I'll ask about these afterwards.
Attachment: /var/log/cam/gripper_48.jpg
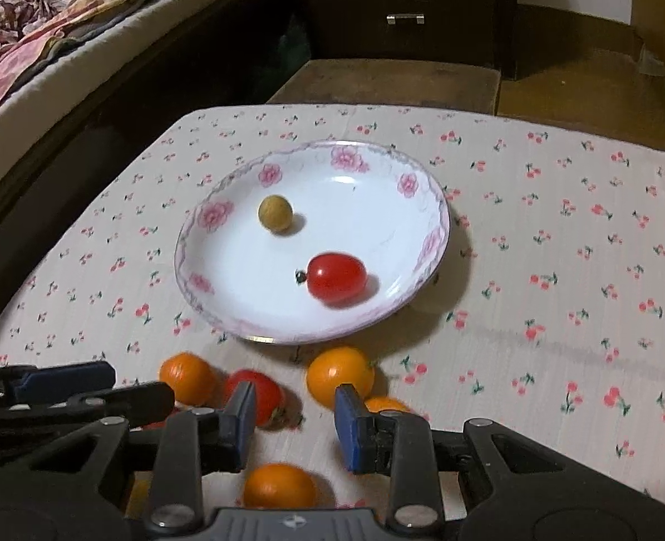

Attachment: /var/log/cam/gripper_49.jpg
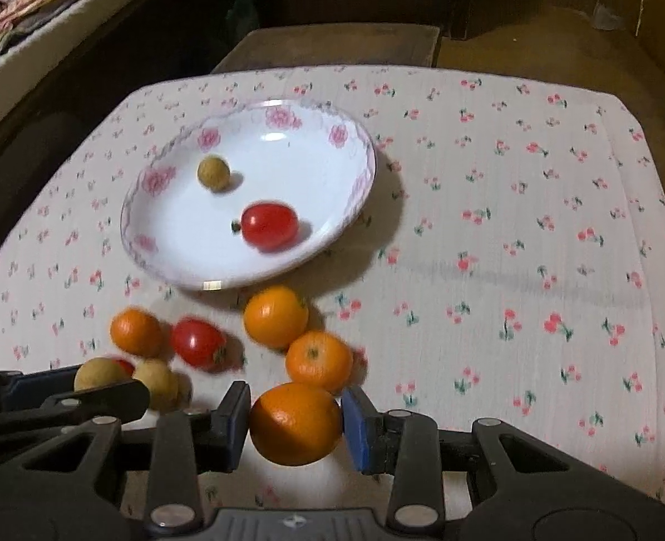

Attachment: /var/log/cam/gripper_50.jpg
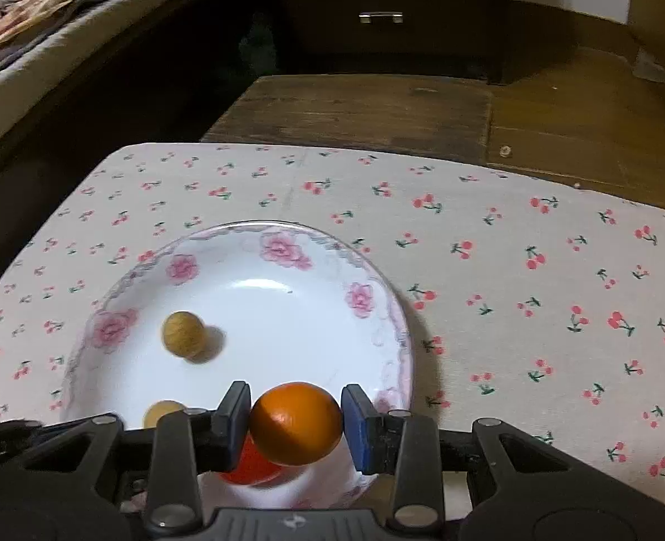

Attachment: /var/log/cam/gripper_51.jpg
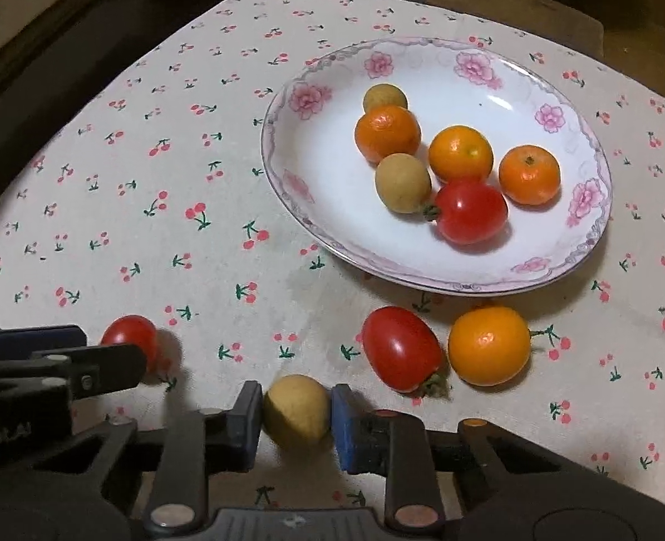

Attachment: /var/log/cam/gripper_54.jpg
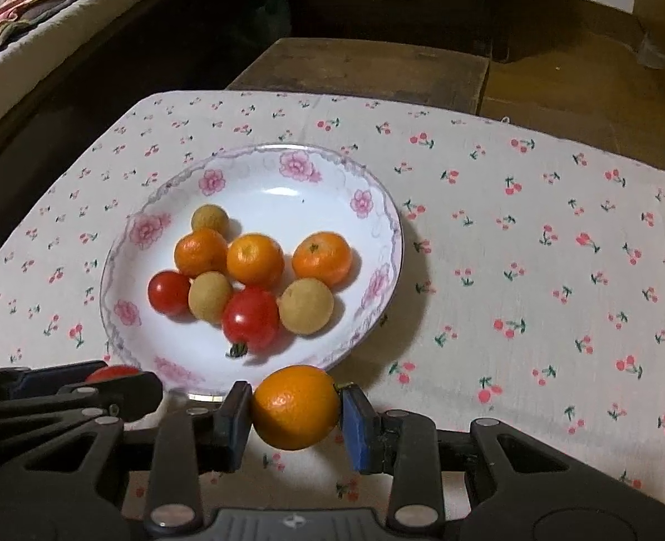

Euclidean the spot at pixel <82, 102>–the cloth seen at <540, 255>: 532 millimetres
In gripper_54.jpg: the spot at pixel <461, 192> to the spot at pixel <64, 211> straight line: 348 millimetres
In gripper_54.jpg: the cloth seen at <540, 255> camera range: 243 millimetres
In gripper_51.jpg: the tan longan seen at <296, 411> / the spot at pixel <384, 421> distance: 39 millimetres
